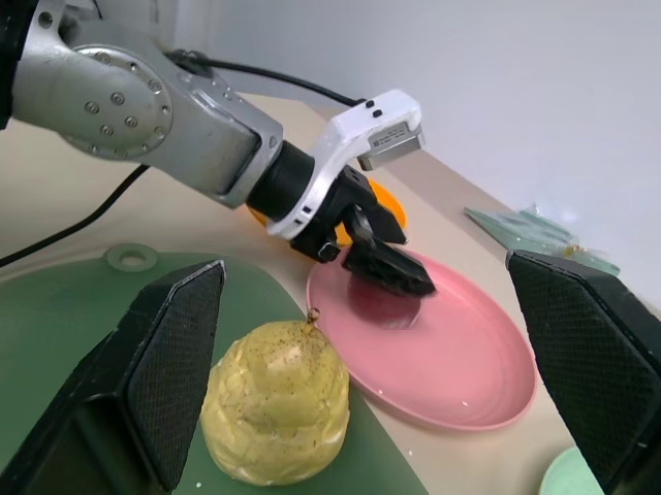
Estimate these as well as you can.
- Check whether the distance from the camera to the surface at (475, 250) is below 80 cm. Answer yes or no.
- Yes
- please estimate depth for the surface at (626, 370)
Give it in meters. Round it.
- About 0.06 m
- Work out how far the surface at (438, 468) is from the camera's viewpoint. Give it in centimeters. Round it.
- About 24 cm
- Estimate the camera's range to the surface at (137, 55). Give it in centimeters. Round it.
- About 19 cm
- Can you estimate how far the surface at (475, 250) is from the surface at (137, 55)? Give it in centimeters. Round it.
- About 44 cm
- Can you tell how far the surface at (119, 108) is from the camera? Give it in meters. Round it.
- About 0.19 m
